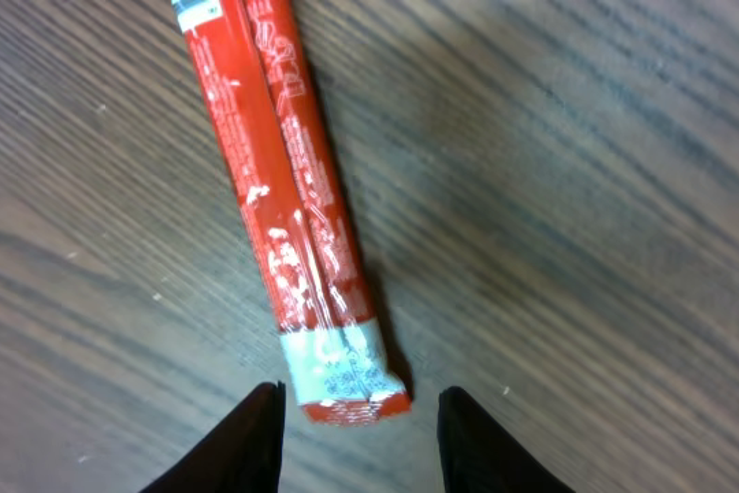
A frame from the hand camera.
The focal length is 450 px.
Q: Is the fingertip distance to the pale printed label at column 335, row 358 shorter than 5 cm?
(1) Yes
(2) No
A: 1
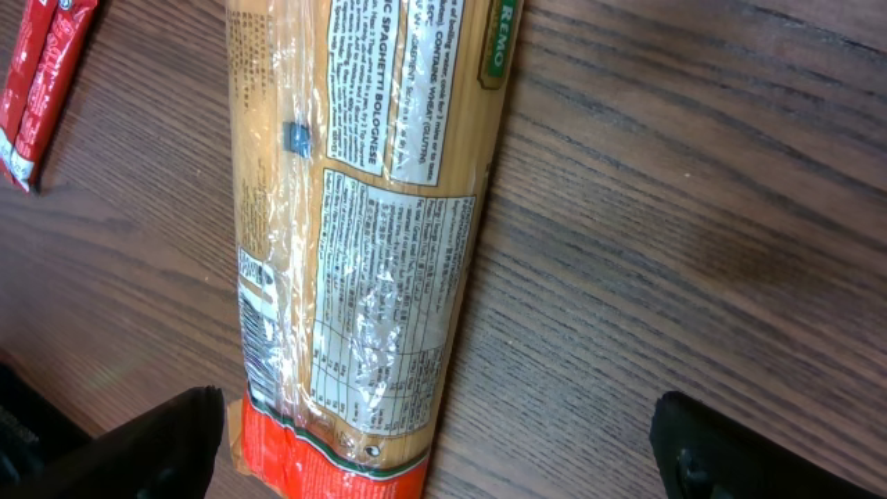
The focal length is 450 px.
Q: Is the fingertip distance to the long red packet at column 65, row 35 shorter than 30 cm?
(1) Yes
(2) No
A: 1
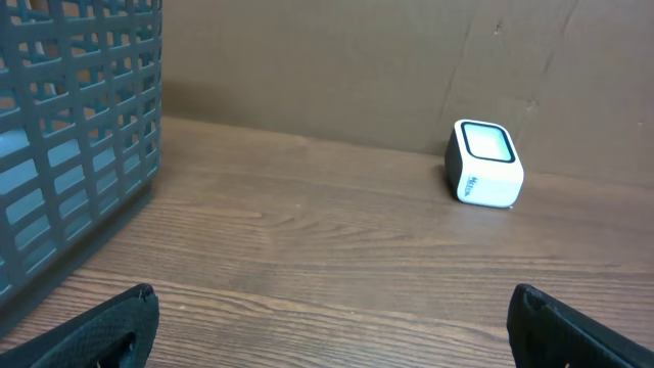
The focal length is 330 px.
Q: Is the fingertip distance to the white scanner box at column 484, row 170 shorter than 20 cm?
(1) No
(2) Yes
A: 1
